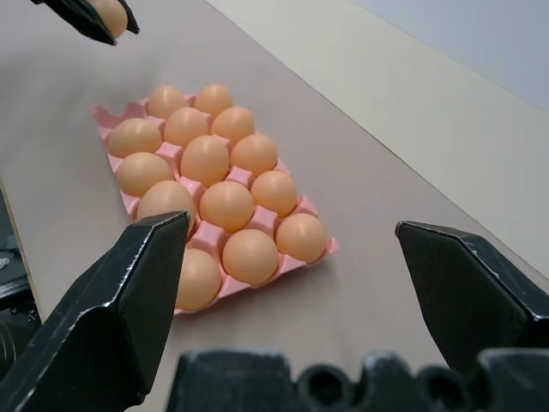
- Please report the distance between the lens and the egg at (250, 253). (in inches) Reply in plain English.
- The estimated depth of the egg at (250, 253) from the camera is 8.8 in.
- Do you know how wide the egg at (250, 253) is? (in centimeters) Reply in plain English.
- The egg at (250, 253) has a width of 3.9 cm.
